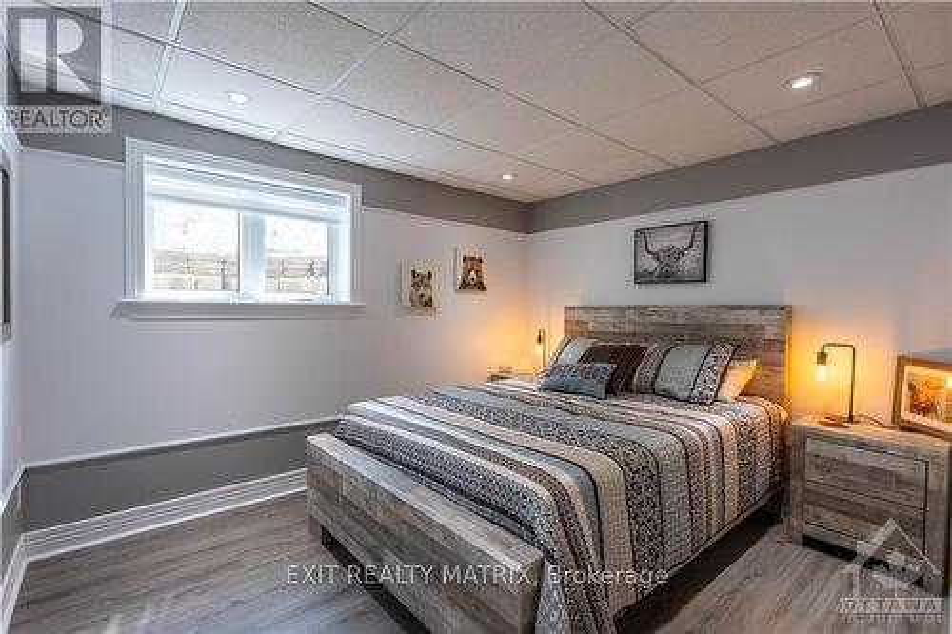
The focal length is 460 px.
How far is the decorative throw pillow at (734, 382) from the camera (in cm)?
283.8
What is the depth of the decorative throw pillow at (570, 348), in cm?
347.7
